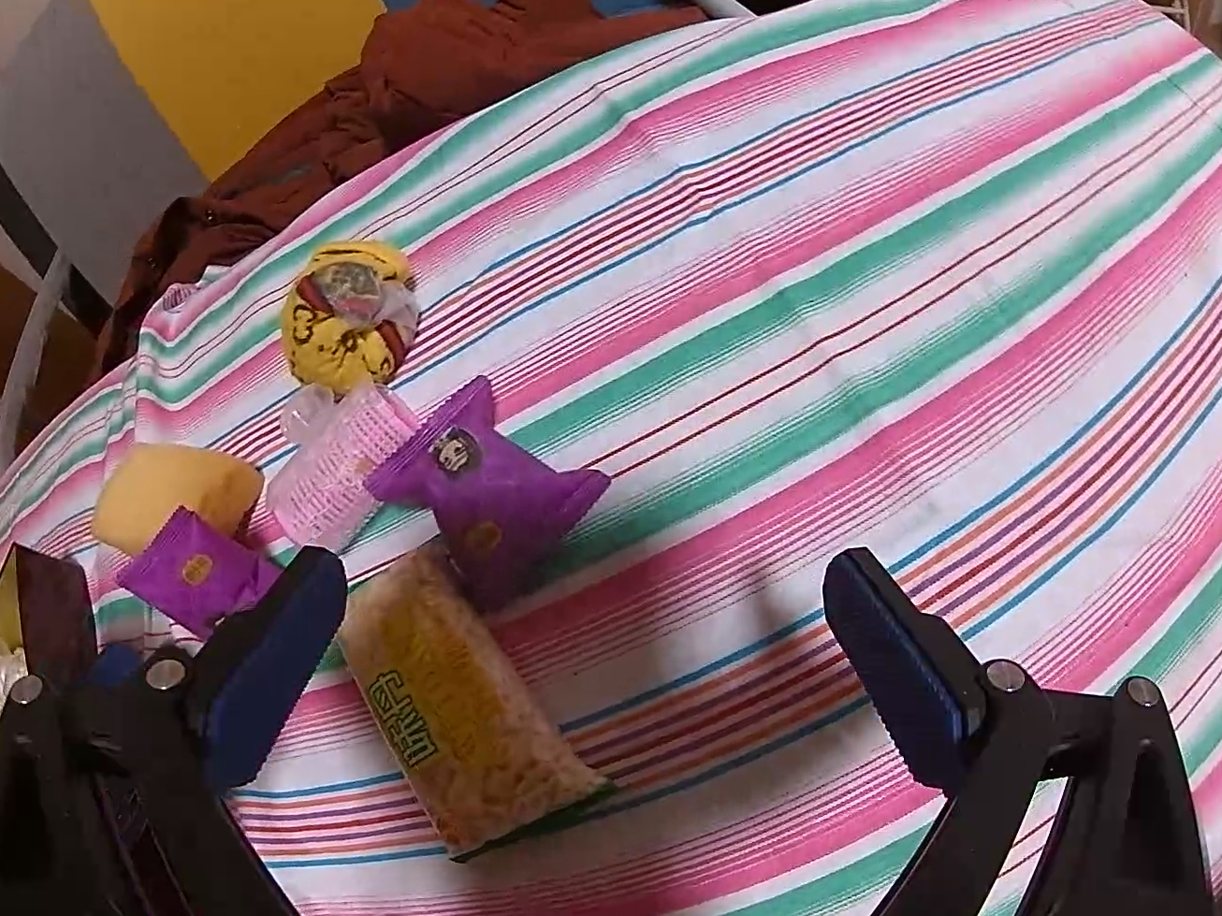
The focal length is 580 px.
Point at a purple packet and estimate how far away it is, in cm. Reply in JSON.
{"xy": [504, 509], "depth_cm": 17.0}
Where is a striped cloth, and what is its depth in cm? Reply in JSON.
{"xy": [952, 268], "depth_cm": 17.8}
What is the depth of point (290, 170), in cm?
60.8
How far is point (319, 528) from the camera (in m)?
0.19
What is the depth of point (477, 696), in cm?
14.8
